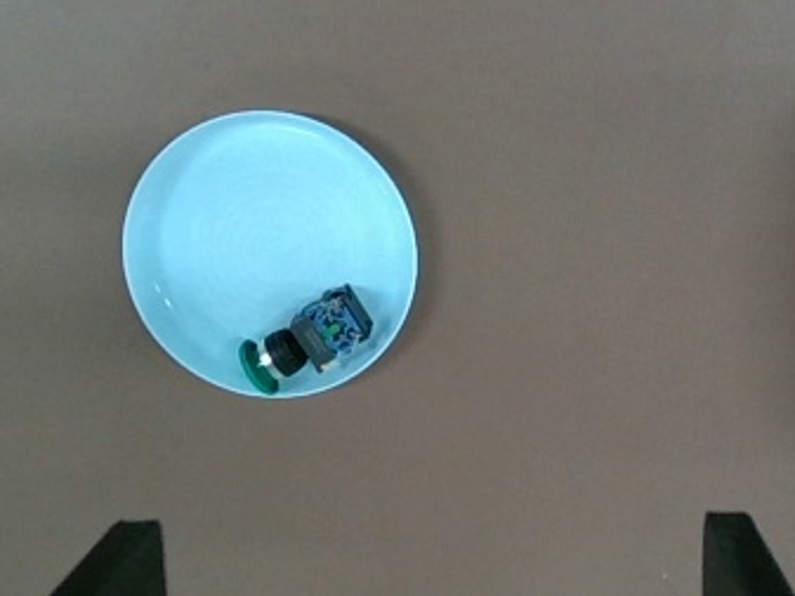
Q: Would you say the plate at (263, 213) is left or right of the gripper?
A: left
Q: vertical distance from gripper axis to the plate (gripper frame)? In centimeters, please.
A: up 1.1
Q: Still short of the plate after the jaws advance 100 cm straight ahead?
A: no
